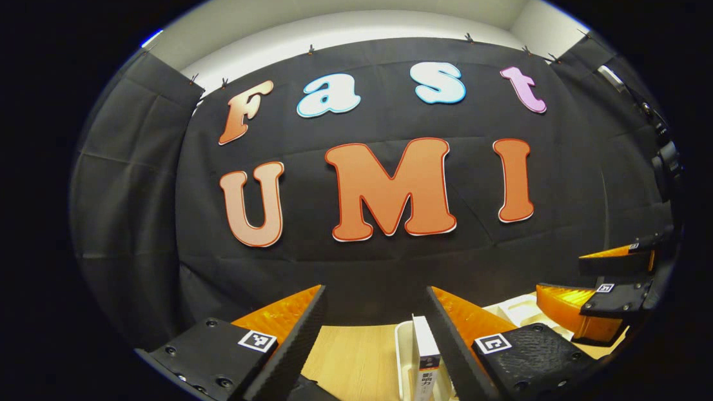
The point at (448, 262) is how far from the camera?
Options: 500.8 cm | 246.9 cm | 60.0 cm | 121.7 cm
60.0 cm
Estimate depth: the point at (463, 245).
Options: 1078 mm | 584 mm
584 mm
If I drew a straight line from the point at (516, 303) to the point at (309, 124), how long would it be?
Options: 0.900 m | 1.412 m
0.900 m
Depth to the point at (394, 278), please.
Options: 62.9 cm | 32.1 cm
62.9 cm
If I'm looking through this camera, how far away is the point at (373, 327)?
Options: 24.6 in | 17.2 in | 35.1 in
24.6 in
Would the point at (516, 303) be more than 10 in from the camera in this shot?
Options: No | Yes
Yes
